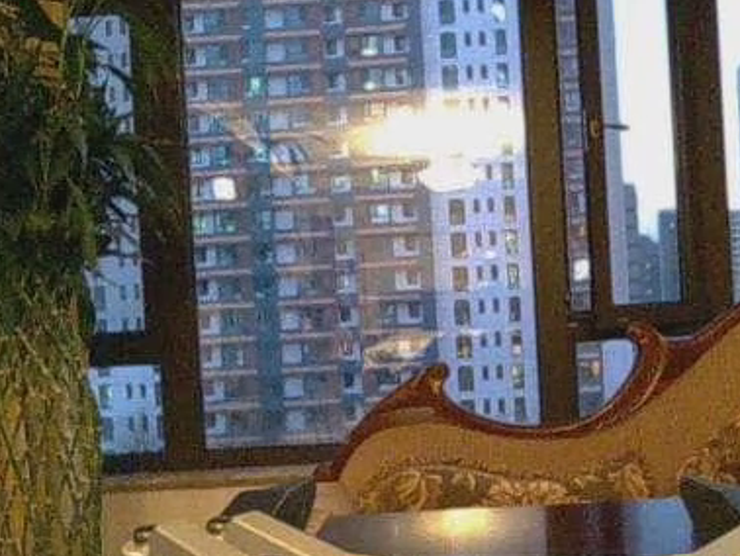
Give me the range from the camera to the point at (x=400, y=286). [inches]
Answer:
Approximately 100.7 inches.
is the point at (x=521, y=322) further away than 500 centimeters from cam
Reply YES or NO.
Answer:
NO
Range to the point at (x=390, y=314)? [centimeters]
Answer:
Maybe 255.7 centimeters.
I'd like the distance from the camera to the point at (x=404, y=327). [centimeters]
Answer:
Depth: 255.4 centimeters.
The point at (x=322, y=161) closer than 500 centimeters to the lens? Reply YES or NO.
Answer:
YES
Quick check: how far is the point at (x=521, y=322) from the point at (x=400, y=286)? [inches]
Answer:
Around 16.4 inches.
